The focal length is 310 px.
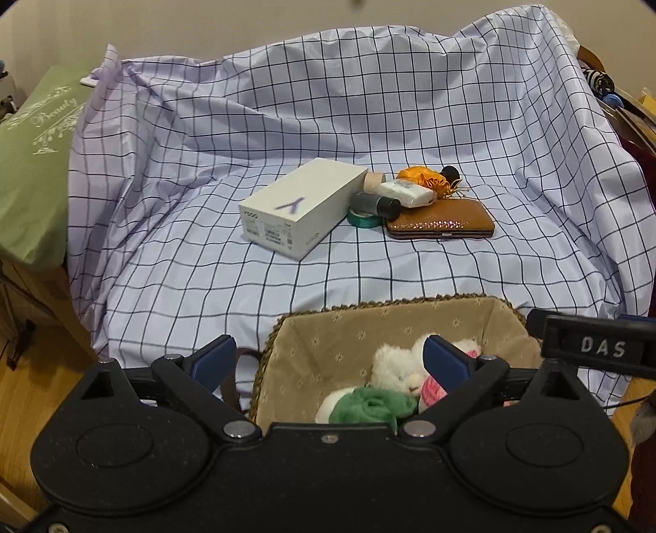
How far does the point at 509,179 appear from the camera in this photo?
1.620 ft

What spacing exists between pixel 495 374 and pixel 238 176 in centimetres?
54.9

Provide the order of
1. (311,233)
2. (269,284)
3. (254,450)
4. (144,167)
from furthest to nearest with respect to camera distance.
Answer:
(144,167) → (311,233) → (269,284) → (254,450)

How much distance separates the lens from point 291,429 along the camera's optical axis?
6.0cm

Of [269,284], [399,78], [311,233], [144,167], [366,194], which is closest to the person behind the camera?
[269,284]

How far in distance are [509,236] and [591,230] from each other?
5.40 inches

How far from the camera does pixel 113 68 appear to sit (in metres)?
0.371

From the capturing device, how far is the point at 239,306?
308mm

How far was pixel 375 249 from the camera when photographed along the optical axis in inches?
14.64

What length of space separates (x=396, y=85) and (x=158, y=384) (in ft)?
1.968

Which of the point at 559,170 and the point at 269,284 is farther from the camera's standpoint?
the point at 559,170

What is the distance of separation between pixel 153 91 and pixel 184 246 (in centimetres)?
36.9

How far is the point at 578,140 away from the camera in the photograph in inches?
12.25

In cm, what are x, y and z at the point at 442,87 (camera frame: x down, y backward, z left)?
(-35.7, -50.0, -22.0)

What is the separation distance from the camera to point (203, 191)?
1.618 feet

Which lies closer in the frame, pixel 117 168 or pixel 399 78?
pixel 117 168

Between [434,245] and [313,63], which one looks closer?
[434,245]

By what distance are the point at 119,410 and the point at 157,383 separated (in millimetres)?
25

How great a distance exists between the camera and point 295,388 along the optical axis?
26.3 cm

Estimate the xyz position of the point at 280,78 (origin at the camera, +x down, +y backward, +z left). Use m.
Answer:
(-0.352, -0.485, 0.093)

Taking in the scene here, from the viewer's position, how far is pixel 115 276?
34.7 centimetres

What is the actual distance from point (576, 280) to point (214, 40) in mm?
746

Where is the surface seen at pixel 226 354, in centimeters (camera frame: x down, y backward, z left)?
(3.8, -12.8, 4.7)
